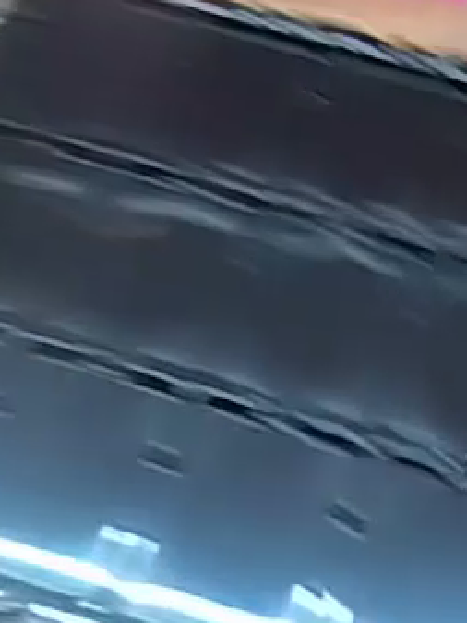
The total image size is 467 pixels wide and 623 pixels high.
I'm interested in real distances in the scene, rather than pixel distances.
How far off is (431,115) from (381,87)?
3.0 centimetres

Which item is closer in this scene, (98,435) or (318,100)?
(98,435)

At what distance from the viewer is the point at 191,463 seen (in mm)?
528

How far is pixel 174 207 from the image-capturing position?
1.887 feet

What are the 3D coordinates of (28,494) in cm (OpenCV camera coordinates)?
(-8.8, 7.8, 52.6)

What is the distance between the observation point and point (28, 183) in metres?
0.573

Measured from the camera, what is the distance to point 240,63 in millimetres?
594

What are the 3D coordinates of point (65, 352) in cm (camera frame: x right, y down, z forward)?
(-7.4, 1.7, 52.9)

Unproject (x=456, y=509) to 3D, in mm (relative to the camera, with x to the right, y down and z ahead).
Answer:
(96, 84, 507)

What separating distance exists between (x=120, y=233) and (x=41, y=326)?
0.061 metres

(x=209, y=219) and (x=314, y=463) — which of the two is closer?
(x=314, y=463)

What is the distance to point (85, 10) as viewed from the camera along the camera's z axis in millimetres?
607

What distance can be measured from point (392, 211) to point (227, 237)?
0.083 metres

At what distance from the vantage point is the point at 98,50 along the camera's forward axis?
59.7 cm

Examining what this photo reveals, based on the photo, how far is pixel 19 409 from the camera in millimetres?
524

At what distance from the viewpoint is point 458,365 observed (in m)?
0.528

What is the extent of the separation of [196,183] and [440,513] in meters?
0.199

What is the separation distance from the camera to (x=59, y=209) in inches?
22.41

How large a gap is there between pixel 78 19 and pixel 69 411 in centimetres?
21.4

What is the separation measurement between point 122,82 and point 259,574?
25.0 cm
